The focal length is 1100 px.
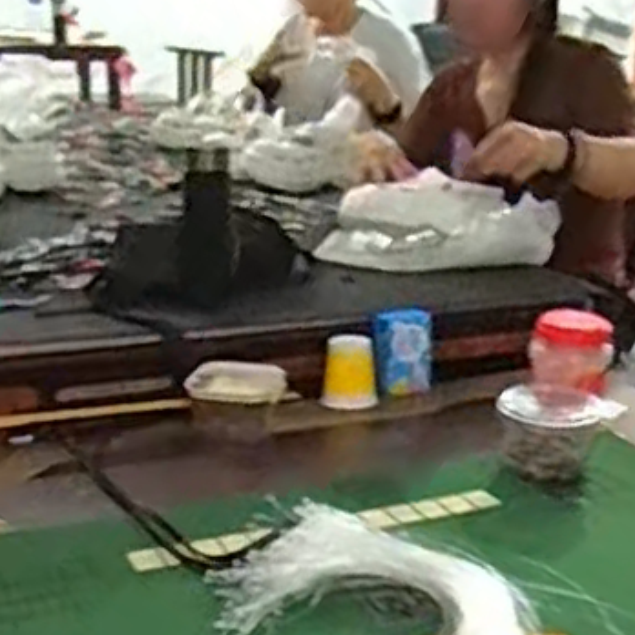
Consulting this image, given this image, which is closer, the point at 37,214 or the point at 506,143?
the point at 506,143

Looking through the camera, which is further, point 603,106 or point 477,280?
point 603,106

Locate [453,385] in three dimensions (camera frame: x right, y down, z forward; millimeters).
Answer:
(169, 86, 1386)

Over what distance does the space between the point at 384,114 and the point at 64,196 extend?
78.5cm

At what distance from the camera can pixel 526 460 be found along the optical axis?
46.41 inches

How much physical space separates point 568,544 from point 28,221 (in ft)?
3.688

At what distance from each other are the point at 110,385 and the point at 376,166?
1.879ft

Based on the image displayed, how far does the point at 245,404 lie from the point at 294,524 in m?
0.333

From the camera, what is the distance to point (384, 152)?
5.389 feet

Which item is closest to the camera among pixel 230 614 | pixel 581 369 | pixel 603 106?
pixel 230 614

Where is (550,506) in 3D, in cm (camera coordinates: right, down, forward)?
(23.4, 18.9, 110.4)

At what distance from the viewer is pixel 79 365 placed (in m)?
1.288

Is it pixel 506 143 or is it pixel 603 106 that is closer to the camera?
pixel 506 143

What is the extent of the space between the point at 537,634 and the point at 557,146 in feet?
2.821

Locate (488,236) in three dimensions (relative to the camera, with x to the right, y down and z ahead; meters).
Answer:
(0.231, -0.108, 1.538)

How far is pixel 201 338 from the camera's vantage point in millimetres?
1332

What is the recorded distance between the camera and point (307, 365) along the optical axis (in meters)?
1.366

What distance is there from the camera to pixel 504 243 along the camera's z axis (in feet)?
5.157

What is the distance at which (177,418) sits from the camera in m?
1.277

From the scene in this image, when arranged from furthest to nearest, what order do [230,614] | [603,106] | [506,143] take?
[603,106] > [506,143] > [230,614]

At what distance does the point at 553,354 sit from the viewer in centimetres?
129.3

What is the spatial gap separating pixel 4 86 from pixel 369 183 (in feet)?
3.542

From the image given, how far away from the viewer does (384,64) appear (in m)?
2.361
